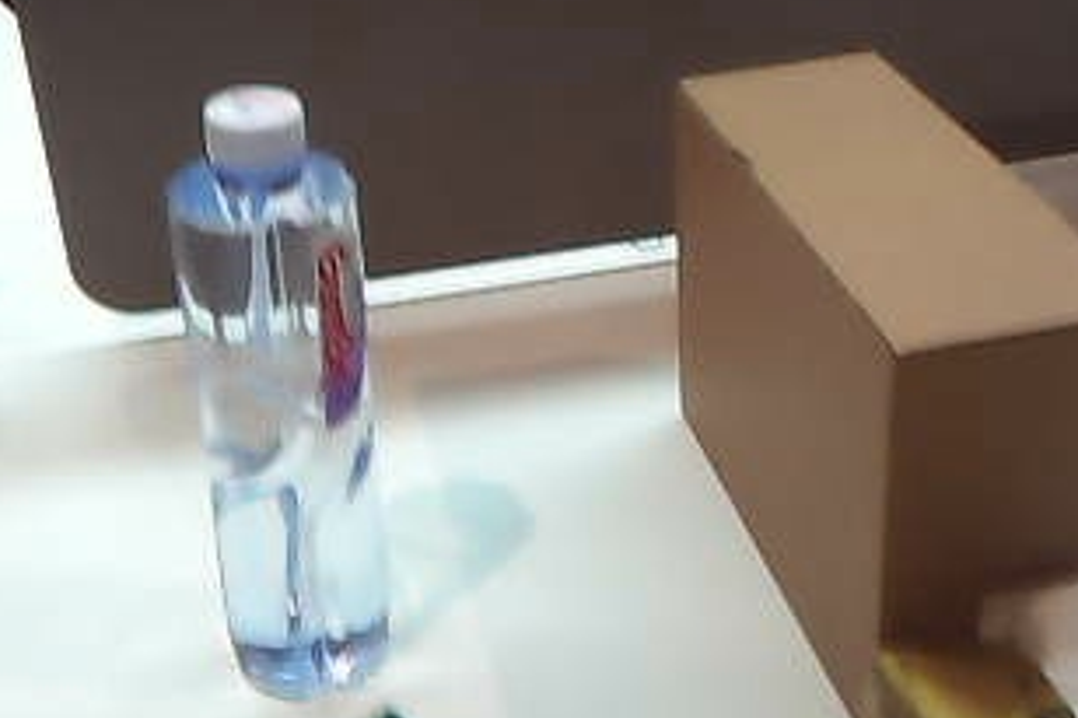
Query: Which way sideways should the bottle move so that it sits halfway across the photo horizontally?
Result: right
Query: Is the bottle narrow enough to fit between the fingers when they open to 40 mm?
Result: no
